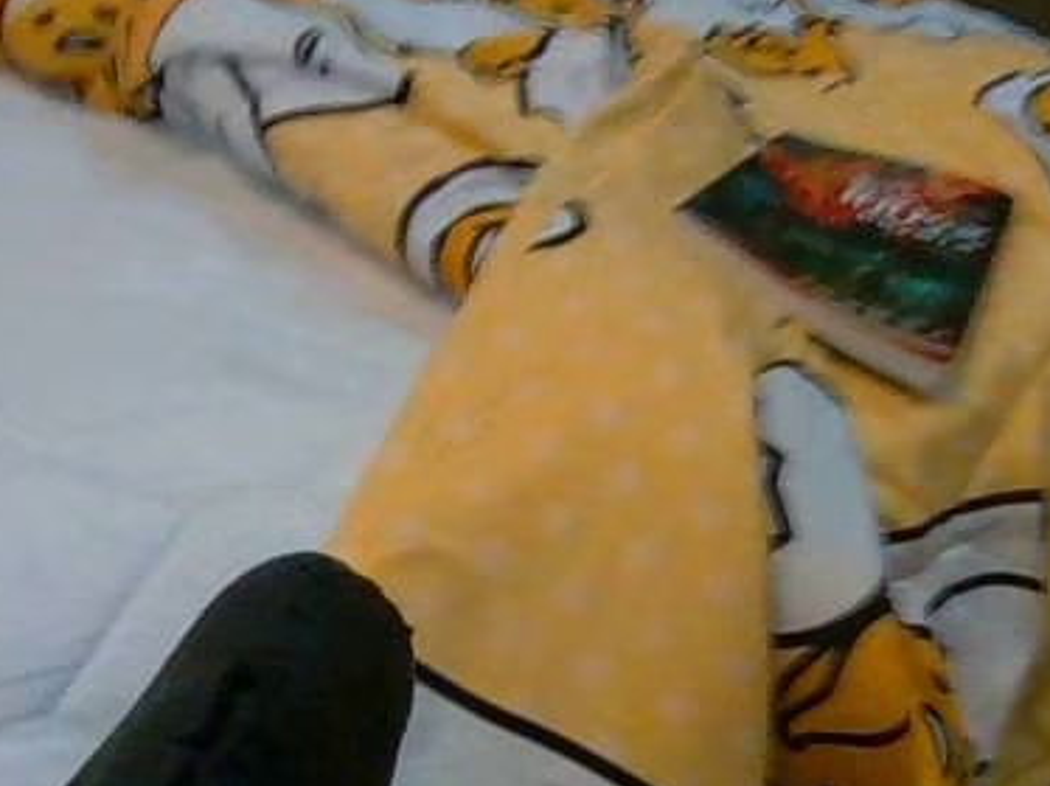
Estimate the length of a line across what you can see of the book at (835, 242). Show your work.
Actual size ~ 13.9 cm
Endpoints: (701, 191), (981, 299)
Apparent size = sqrt((981 - 701)**2 + (299 - 191)**2) = 300 px
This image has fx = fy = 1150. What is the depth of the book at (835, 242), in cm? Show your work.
Depth = focal length * actual size / apparent size = 1150 * 13.9 / 300 = 53.3 cm
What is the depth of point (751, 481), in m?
0.403
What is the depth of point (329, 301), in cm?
50.2
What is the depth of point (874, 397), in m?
0.496
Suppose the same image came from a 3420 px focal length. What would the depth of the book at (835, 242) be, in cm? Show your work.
Depth = focal length * actual size / apparent size = 3420 * 13.9 / 300 = 158.5 cm
